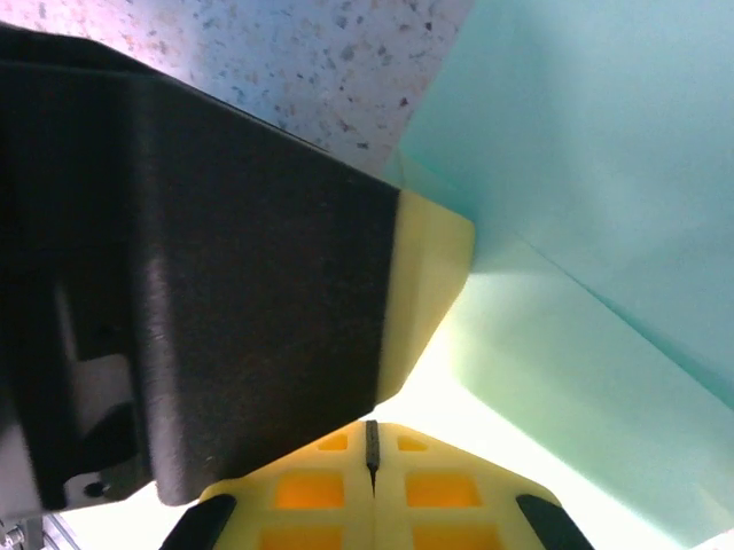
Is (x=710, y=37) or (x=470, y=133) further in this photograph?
(x=470, y=133)

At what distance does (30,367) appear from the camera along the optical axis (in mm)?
54

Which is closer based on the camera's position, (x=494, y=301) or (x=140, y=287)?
(x=140, y=287)

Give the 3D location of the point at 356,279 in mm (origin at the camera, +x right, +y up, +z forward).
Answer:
(-2, 0, 60)

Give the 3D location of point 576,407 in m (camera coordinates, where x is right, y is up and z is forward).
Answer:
(0.044, -0.027, 0.095)

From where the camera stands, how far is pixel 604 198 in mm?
83

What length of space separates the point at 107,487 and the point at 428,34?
0.100m

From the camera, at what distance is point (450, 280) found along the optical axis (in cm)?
8.5

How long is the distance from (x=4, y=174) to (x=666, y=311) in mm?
100

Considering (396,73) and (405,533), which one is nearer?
(405,533)

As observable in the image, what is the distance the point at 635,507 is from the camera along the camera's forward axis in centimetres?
9.3

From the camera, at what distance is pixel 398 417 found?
0.121 meters

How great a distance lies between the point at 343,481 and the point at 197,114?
5.4 cm

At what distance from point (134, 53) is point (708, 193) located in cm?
16.1

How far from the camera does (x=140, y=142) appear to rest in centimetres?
4.5

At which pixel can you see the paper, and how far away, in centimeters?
(596, 172), 8.2 centimeters

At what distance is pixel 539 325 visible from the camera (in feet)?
0.312

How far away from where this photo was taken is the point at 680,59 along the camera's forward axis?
72mm
